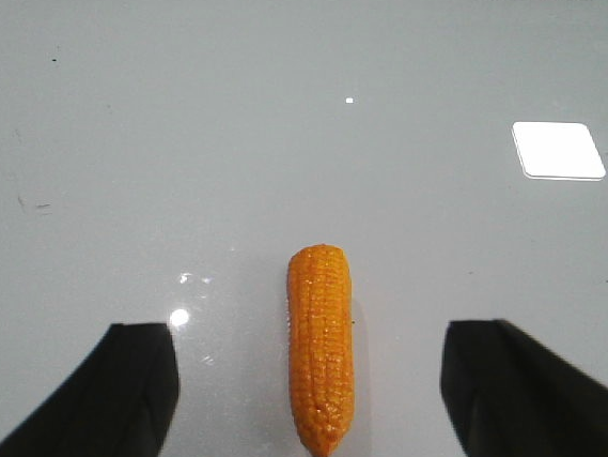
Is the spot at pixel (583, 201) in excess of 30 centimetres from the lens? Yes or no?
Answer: Yes
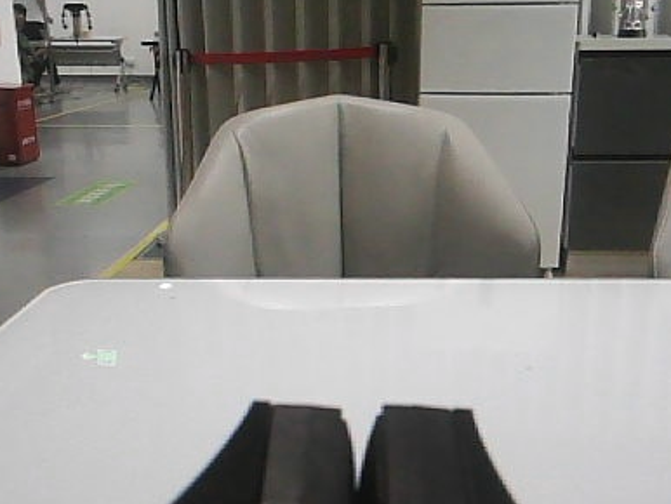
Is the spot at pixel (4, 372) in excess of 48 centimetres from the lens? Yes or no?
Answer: Yes
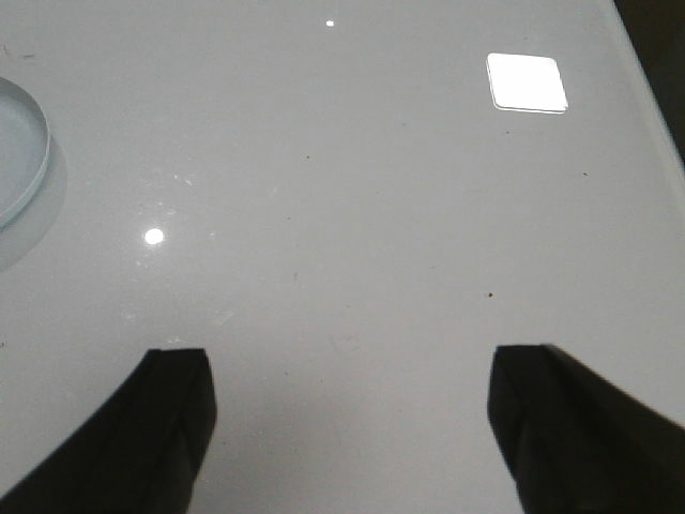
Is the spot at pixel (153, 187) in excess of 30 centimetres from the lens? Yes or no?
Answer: Yes
